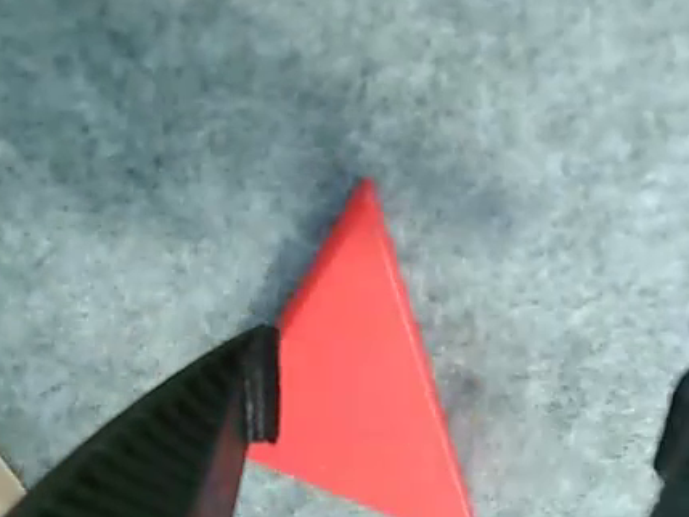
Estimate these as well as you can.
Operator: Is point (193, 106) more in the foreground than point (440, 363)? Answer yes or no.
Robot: Yes.
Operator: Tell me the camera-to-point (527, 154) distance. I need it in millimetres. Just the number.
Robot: 134
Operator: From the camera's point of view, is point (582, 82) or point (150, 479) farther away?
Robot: point (582, 82)
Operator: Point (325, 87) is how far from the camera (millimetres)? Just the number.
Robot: 129
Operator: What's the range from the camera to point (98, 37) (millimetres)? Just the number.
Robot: 125
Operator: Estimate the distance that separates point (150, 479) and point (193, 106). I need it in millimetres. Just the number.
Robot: 69
